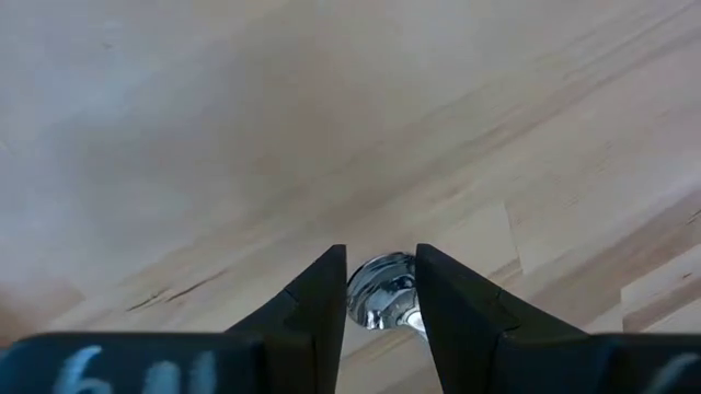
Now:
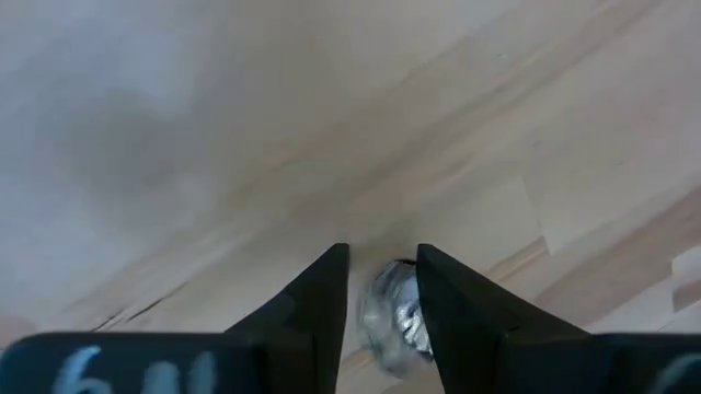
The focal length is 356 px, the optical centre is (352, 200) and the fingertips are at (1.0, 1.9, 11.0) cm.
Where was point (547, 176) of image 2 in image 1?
[522, 208]
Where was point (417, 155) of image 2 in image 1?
[419, 184]
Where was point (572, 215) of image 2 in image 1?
[542, 242]
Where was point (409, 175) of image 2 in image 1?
[411, 199]
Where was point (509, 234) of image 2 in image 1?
[492, 253]
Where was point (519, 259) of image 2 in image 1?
[499, 276]
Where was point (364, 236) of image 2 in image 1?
[369, 245]
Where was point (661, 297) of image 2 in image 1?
[613, 323]
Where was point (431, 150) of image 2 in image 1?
[430, 180]
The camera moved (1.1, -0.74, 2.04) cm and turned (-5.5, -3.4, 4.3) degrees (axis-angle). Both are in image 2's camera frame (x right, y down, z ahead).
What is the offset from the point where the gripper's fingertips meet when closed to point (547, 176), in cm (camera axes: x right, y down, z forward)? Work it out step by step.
Same point in image 1: (522, 208)
Lens distortion: small
With the camera's turn undone = (522, 208) rotated by (5.5, 3.4, -4.3) degrees = (548, 159)
Parallax in y = 159 - 176 = -17 px
Pixels from centre = 159 - 200 = -41 px
Depth = (focal length * move down - pixels from centre * move ahead) / parallax = (356 * (-0.74) - (-41) * 2.04) / (-17) = (-263.44 - (-83.64)) / (-17) = -179.8 / (-17) = 10.6 cm
Right of the camera = (x - centre x) * depth / focal length = (547 - 352) * 10.6 / 356 = 5.8 cm
Down from the camera = (y - centre y) * depth / focal length = (176 - 200) * 10.6 / 356 = -0.7 cm
Offset = (right, down, depth) - fingertips = (5.8, -0.7, 10.6) - (1.0, 1.9, 11.0) = (4.8, -2.6, -0.4) cm
Between the fingers? no
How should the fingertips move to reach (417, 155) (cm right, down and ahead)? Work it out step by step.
Same point in image 1: (419, 184)
Lens distortion: small
With the camera's turn undone = (419, 184) rotated by (5.5, 3.4, -4.3) degrees = (439, 143)
Parallax in x = 439 - 417 = 22 px
Pixels from centre = 439 - 352 = 87 px
Depth = (focal length * move right - pixels from centre * move ahead) / parallax = (356 * 1.1 - 87 * 2.04) / 22 = (391.6 - 177.48) / 22 = 214.12 / 22 = 9.7 cm
Right of the camera = (x - centre x) * depth / focal length = (417 - 352) * 9.7 / 356 = 1.8 cm
Down from the camera = (y - centre y) * depth / focal length = (155 - 200) * 9.7 / 356 = -1.2 cm
Offset = (right, down, depth) - fingertips = (1.8, -1.2, 9.7) - (1.0, 1.9, 11.0) = (0.8, -3.1, -1.3) cm
Between the fingers? no
